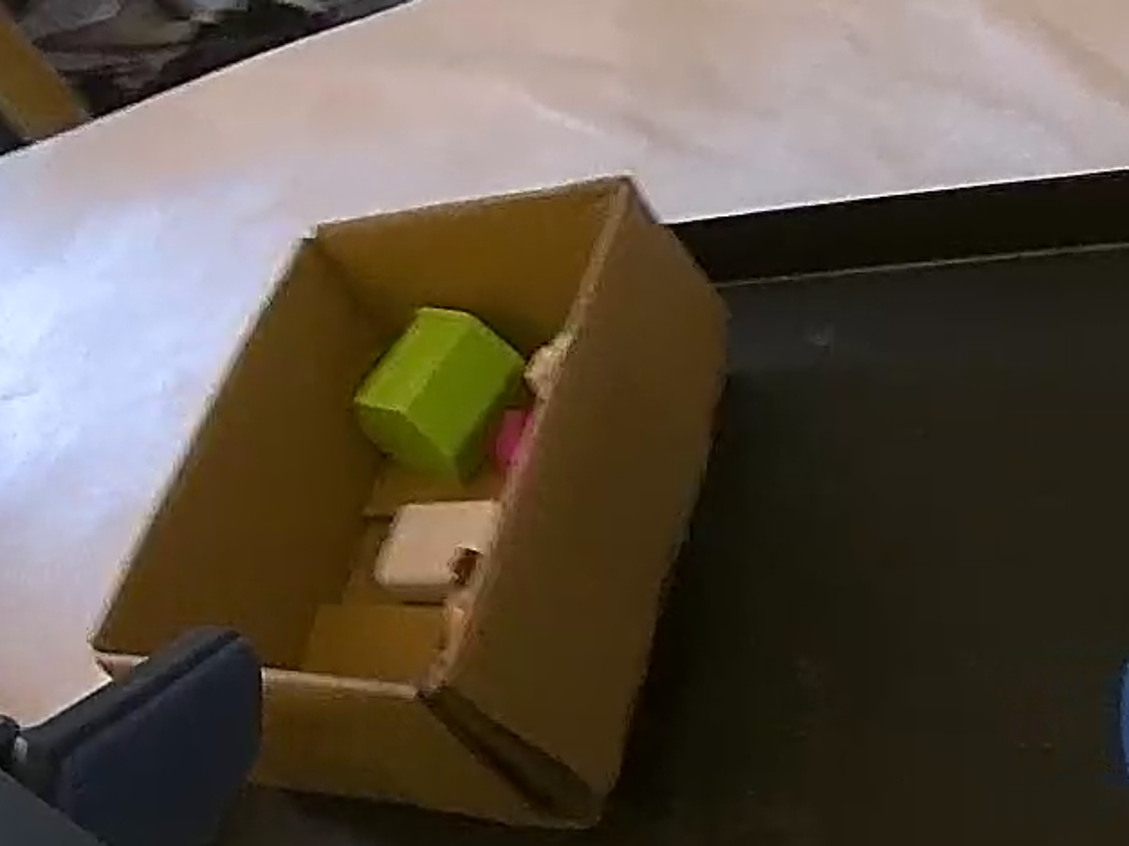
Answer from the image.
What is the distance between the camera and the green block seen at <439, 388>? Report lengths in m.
0.479 m
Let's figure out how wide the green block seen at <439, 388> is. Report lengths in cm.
5.0 cm
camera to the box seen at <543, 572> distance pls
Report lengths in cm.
36.7 cm
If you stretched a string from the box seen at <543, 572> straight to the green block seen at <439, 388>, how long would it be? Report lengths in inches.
5.2 in
